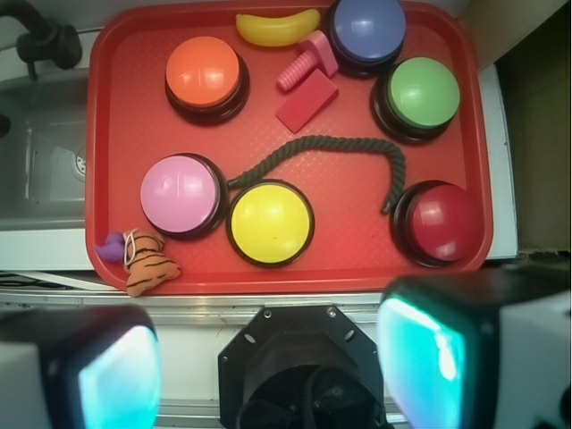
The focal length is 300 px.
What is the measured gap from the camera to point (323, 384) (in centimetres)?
19.8

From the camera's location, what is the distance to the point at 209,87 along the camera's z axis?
11.10 inches

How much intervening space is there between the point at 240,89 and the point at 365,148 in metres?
0.138

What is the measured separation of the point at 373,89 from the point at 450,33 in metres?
0.121

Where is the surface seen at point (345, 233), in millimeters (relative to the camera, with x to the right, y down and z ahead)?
(75, 15, 300)

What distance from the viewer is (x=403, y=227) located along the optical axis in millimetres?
282

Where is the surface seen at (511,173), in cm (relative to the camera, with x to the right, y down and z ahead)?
(27.1, -5.1, 31.3)

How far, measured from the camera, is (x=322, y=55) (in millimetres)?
279

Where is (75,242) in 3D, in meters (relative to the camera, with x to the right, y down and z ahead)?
(-0.212, 0.026, 0.309)

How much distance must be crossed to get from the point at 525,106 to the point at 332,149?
0.226 m

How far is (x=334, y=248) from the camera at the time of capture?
11.78 inches

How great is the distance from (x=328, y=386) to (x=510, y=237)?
10.60 inches

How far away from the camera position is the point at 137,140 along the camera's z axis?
31.1cm

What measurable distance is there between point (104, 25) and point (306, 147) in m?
0.277

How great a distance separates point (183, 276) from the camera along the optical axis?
0.299m

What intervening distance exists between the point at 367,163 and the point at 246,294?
18.3 cm

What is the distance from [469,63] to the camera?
0.300 metres

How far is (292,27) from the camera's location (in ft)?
0.968
